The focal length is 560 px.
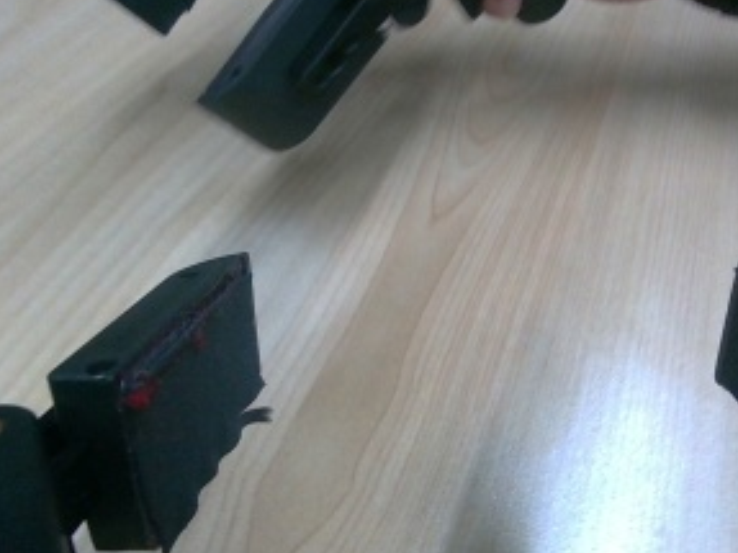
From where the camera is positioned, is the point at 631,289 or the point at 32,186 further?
the point at 32,186

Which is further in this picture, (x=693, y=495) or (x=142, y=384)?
(x=693, y=495)

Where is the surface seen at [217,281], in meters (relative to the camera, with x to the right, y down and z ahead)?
(-0.024, 0.001, 0.092)

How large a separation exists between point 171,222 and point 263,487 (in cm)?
10.1

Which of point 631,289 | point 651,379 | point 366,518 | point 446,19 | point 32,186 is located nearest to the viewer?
point 366,518

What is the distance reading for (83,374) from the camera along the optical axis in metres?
0.07

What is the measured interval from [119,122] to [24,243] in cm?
6.4

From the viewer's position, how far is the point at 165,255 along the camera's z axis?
7.78 inches

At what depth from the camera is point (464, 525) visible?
0.15 meters

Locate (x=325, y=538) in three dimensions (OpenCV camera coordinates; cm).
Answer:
(-1.1, 6.7, 14.5)

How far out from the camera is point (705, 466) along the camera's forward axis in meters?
0.15

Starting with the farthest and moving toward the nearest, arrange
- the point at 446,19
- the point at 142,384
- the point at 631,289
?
the point at 446,19 → the point at 631,289 → the point at 142,384

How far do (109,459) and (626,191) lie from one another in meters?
0.21

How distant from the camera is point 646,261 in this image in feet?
0.64

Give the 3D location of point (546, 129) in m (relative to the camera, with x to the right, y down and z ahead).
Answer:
(0.078, -0.065, 0.237)

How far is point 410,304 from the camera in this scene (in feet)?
0.61

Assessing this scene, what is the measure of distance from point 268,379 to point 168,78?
0.504 feet

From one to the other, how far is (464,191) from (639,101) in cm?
10.8

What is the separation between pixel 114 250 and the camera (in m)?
0.20

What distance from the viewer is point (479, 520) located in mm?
146

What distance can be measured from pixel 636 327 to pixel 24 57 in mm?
275

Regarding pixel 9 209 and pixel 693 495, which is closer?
pixel 693 495

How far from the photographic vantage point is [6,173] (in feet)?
0.72
